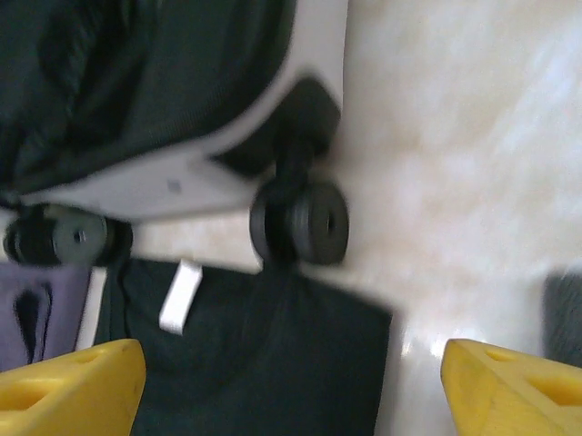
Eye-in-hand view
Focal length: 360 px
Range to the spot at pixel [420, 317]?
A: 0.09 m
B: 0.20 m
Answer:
B
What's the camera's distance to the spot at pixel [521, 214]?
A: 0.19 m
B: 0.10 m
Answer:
A
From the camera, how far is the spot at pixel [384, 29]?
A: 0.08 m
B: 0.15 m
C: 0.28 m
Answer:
C
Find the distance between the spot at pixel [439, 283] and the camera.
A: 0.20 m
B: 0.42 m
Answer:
A
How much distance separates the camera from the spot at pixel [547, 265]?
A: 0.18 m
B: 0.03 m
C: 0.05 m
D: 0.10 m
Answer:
A
